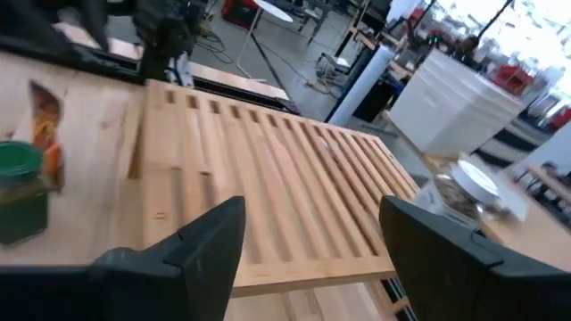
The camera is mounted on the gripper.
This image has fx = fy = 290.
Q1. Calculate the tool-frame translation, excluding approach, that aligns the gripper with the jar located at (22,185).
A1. Left by 243 millimeters, down by 55 millimeters.

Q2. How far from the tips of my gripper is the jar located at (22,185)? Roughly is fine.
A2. Roughly 283 millimeters.

